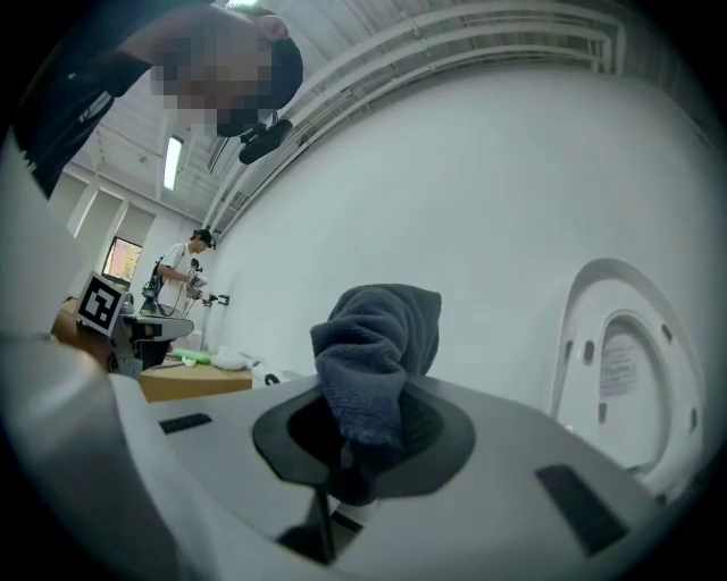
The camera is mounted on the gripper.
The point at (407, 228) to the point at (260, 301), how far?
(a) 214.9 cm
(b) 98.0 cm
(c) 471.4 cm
(b)
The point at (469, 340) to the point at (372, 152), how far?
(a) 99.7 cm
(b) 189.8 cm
(a)
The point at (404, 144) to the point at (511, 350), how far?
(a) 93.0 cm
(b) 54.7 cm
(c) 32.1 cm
(a)
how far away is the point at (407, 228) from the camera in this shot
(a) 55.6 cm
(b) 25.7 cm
(a)
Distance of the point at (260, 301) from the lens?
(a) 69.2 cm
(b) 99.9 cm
(b)
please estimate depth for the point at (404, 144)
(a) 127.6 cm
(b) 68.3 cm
(b)
